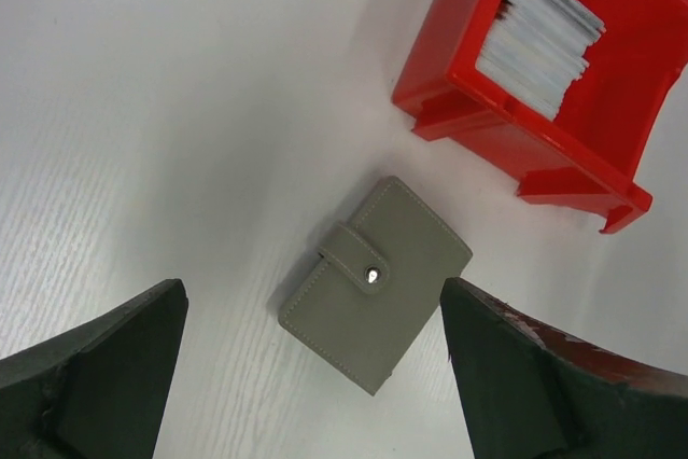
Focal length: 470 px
**Which half of the photo would you search to find the part of the red bin at pixel (569, 156), right or left?**
right

**If the red bin at pixel (569, 156) were nudged away from the picture's centre line, which way would it travel, left or right?**
right

